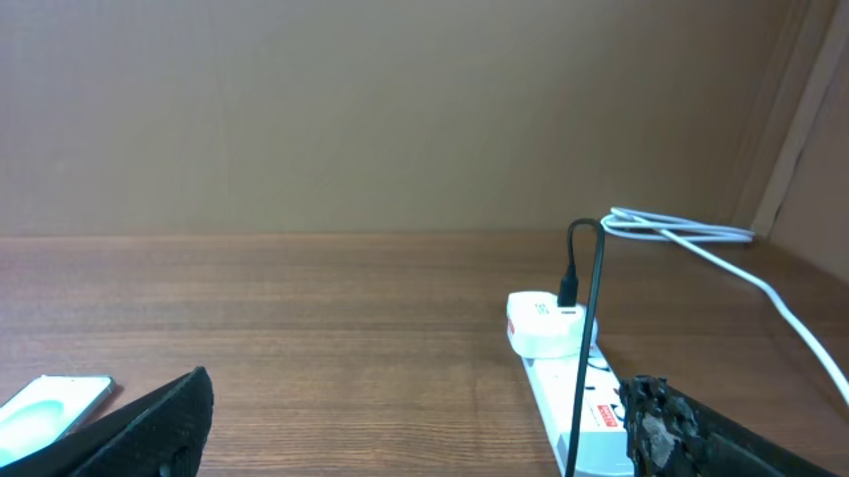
the phone forward separation from fingertips along the gripper's pointing direction = 6.6 inches
the phone side relative to gripper (left/right) = Left
